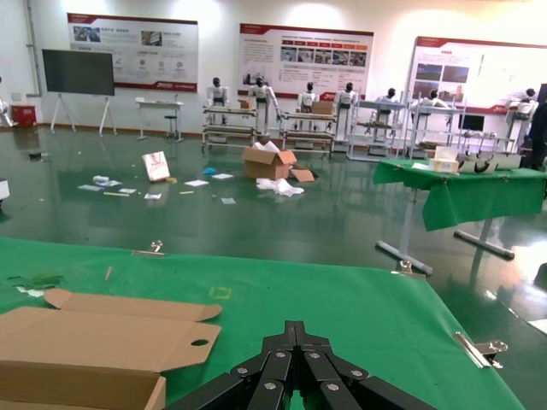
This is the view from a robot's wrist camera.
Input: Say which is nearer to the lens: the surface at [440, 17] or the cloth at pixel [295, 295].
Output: It looks like the cloth at pixel [295, 295] is nearer.
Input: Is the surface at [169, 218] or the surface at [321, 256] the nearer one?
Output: The surface at [321, 256].
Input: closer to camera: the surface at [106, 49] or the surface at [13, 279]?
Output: The surface at [13, 279] is in front.
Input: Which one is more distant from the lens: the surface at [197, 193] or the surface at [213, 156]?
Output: Farther: the surface at [213, 156]
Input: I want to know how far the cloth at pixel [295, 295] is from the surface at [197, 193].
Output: It comes to 3.11 metres.
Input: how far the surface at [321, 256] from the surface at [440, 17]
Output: It comes to 4.80 metres.
